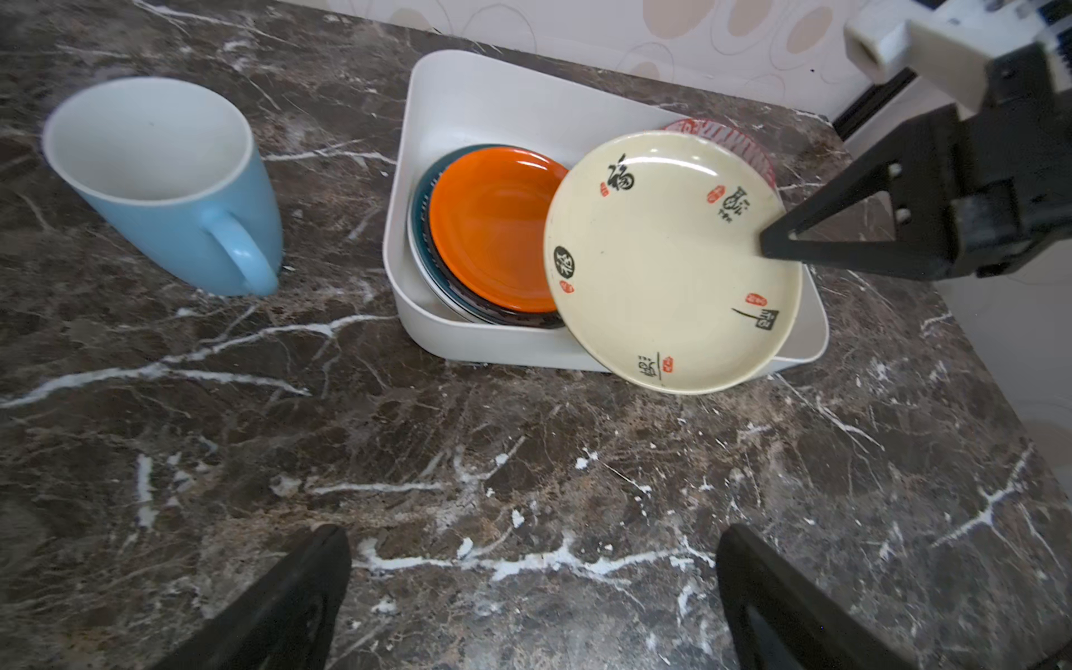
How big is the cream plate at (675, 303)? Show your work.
Physical size ≈ 15.0 cm
Edge pixels: (631, 134), (711, 391)
Size in the image = sqrt((711 - 631)^2 + (391 - 134)^2) = 269 px
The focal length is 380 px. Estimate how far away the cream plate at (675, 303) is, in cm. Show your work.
Depth = focal length * physical size / size in the image = 380 * 15.0 / 269 = 21.2 cm
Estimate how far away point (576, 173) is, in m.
0.225
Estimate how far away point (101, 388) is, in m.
0.230
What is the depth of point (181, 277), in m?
0.237
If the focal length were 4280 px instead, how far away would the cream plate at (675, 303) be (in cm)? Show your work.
Depth = focal length * physical size / size in the image = 4280 * 15.0 / 269 = 238.7 cm
